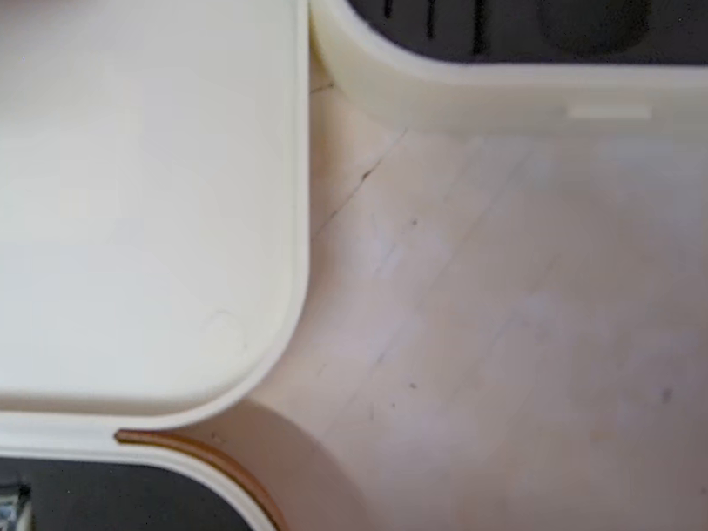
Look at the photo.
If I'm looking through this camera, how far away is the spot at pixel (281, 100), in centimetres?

12.6

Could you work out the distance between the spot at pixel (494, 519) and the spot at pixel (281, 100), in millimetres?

86

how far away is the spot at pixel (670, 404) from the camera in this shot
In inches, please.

5.0

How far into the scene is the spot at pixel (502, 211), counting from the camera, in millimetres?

130

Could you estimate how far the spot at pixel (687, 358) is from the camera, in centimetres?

13.0

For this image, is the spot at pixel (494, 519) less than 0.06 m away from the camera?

No.

